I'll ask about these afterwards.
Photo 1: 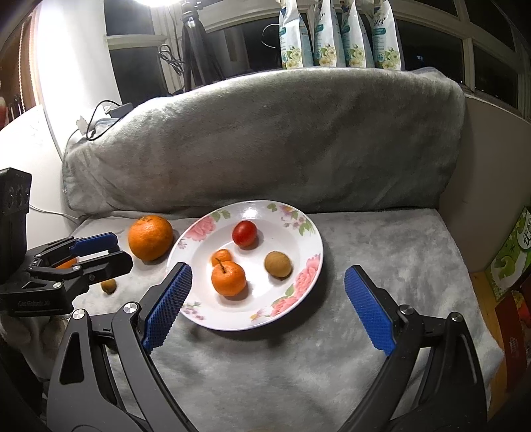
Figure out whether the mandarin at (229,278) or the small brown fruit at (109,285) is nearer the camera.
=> the mandarin
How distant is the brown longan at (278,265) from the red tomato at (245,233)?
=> approx. 0.063 m
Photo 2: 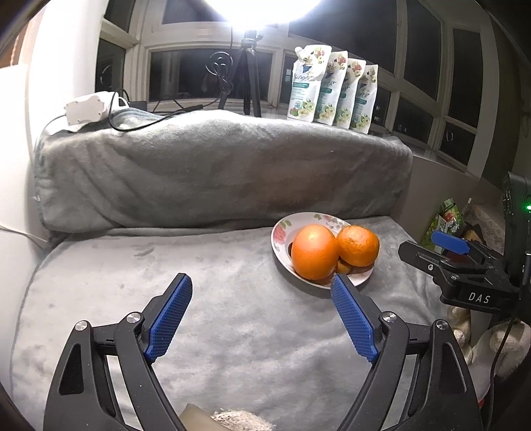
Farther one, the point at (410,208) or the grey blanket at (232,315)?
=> the point at (410,208)
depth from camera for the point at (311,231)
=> approx. 0.256 m
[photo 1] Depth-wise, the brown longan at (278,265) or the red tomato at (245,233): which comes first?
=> the brown longan
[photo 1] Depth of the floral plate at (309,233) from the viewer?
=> approx. 0.224 m
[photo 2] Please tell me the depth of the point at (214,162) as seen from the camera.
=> approx. 0.289 m
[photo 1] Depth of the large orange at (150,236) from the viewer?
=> approx. 0.246 m
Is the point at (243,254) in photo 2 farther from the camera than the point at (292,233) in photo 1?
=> yes
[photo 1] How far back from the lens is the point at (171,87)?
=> approx. 0.843 m
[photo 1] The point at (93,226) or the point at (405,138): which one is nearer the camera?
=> the point at (405,138)
